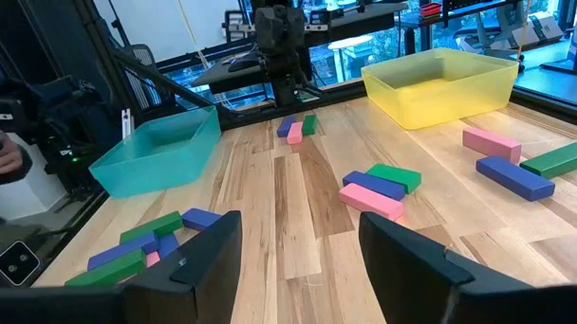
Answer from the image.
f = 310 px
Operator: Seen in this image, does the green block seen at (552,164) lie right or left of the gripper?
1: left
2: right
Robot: 2
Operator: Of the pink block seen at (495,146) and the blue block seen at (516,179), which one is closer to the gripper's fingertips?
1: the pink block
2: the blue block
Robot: 2
